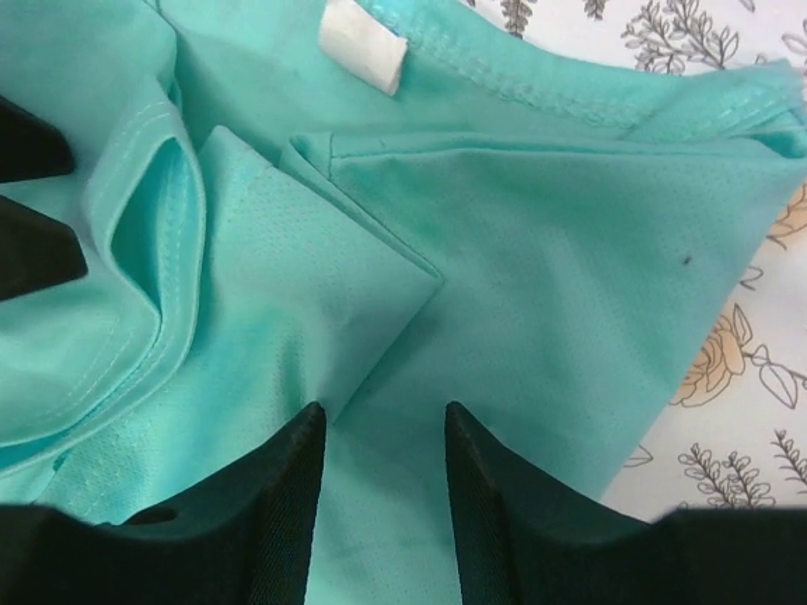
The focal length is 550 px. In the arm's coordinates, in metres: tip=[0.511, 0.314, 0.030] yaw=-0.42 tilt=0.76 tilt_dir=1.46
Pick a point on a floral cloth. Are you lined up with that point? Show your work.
Floral cloth: pixel (744, 437)
Spot straight below the gripper: (386, 410)
Offset right in the image ≈ 0.090 m
Offset up in the image ≈ -0.003 m
Image right, in the arm's axes = (cos(yaw), sin(yaw)) = (cos(-0.42), sin(-0.42)) = (0.913, -0.408)
Image up, in the arm's axes = (-sin(yaw), cos(yaw)) = (0.408, 0.913)
Move = offset right · image right + offset up · image up = 0.090 · (0.913, -0.408) + (-0.003) · (0.408, 0.913) = (0.081, -0.039) m
Goal = tip + move = (0.511, 0.314) + (0.081, -0.039) = (0.592, 0.275) m
Length of the move = √(0.081² + (-0.039)²) = 0.090 m
Lined up (within 0.02 m)? 0.090 ≥ 0.02, so no
